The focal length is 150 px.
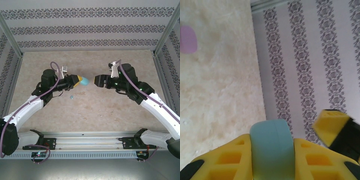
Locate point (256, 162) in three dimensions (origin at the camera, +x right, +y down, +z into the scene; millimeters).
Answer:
(-7, 38, 77)

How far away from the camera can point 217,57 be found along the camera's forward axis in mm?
443

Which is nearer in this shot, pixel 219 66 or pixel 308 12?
pixel 219 66

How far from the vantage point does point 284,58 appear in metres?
0.757

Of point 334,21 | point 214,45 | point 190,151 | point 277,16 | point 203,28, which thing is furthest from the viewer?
point 277,16

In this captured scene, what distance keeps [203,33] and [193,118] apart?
22.6 cm

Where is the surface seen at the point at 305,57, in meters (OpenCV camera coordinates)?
(0.176, -0.159, 0.722)

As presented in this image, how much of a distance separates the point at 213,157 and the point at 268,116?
0.745 metres

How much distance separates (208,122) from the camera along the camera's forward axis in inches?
14.68

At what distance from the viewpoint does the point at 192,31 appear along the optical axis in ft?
1.092

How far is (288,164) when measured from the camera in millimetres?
76

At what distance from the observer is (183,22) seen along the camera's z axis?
34.1 cm

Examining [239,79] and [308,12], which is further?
[308,12]

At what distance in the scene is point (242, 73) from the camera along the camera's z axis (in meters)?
0.571

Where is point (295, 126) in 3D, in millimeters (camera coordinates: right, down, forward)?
(132, 186, 756)

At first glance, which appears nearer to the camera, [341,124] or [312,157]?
[312,157]

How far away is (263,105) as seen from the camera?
2.356 ft

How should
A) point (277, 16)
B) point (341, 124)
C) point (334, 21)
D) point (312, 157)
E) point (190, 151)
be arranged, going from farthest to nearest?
point (277, 16) > point (334, 21) > point (190, 151) > point (341, 124) > point (312, 157)

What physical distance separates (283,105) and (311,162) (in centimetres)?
70.4

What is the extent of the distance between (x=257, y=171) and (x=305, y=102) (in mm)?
683

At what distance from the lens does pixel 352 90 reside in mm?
659

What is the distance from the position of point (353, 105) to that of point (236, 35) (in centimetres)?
58.6

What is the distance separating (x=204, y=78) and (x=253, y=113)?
0.914ft
